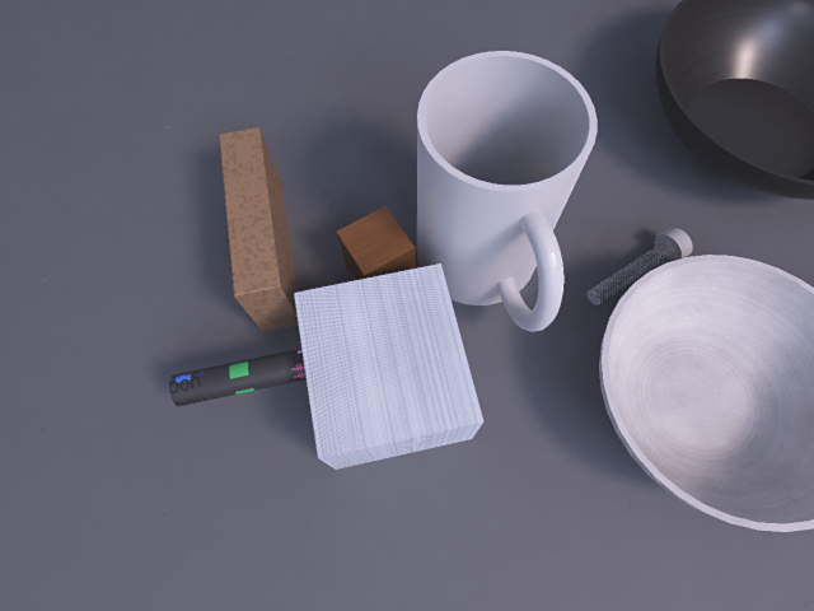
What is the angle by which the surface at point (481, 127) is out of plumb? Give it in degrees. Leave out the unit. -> 0
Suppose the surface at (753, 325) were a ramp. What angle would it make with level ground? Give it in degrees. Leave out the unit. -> 49
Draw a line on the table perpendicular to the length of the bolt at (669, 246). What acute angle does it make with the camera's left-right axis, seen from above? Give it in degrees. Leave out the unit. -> 59
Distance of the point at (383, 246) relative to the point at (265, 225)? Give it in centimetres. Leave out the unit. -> 6.0
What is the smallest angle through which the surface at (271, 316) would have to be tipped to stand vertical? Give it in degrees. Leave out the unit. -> 0
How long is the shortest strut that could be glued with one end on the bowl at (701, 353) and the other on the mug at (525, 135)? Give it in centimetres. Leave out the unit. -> 2.7
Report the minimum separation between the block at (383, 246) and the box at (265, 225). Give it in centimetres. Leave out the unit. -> 3.0
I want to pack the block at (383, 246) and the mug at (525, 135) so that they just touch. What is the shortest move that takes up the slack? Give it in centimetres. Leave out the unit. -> 0.6
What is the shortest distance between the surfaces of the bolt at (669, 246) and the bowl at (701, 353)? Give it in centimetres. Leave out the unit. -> 1.7
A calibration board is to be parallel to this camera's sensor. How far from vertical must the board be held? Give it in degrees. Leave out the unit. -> 68
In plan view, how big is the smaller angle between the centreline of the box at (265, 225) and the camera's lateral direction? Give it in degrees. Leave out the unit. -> 78
